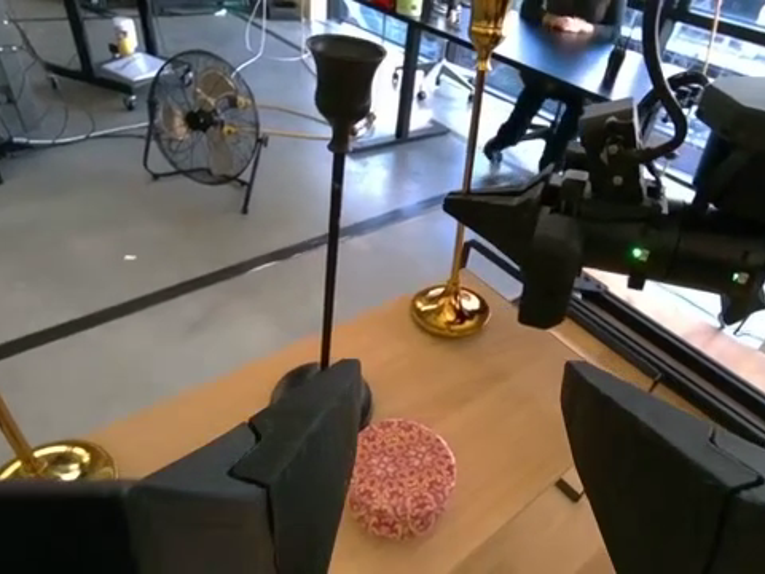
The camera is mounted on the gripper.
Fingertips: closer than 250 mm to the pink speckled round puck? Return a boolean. True
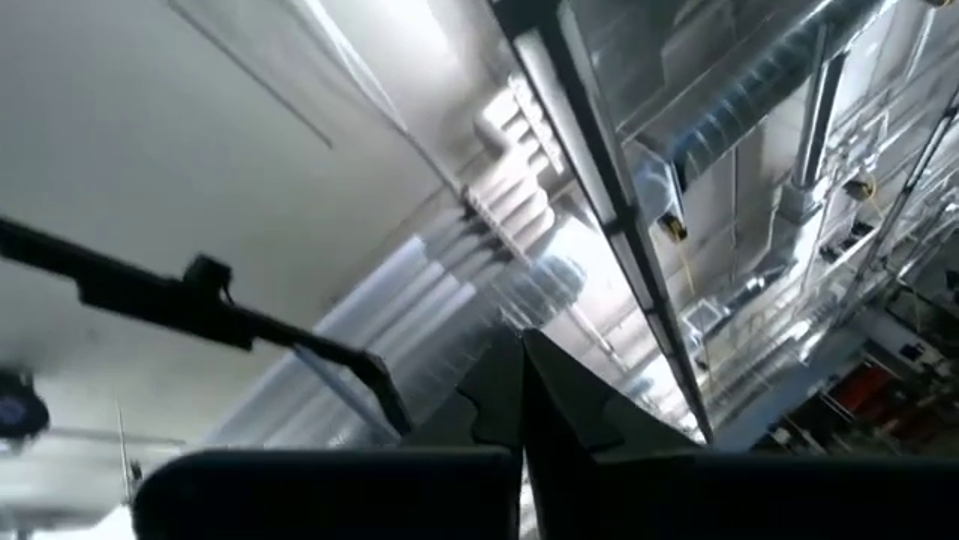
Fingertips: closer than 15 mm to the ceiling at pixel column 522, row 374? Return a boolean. False
